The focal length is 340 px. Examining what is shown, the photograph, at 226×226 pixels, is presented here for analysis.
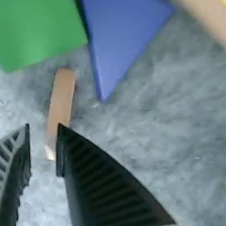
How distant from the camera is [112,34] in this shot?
0.435 ft

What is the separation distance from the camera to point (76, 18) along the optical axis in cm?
12.6

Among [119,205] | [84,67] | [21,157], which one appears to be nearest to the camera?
[119,205]

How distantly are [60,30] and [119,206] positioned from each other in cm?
6.9

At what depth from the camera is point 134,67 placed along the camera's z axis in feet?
0.50

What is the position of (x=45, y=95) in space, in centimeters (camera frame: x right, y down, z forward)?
(-3.1, -0.8, 15.2)

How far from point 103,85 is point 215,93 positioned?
55 mm

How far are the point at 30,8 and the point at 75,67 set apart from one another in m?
0.04

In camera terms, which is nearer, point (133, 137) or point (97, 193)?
point (97, 193)

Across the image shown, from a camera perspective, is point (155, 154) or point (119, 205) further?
point (155, 154)

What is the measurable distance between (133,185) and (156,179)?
0.292 ft

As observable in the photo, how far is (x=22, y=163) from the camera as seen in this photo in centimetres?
11.5

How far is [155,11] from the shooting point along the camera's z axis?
0.13 m

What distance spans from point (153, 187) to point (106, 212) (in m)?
0.10

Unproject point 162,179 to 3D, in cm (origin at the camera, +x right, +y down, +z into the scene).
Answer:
(2.5, 3.5, 18.6)

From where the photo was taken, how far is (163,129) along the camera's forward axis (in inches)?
6.71

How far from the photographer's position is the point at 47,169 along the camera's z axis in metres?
0.17

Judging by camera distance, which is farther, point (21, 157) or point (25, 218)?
point (25, 218)

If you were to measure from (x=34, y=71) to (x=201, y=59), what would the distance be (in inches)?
2.88

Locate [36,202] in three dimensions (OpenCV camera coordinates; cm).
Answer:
(-4.1, 4.8, 18.3)

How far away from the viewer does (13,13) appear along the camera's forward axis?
0.12m

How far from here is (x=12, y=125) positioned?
15.7 centimetres

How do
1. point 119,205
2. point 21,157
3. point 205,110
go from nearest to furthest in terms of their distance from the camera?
point 119,205, point 21,157, point 205,110
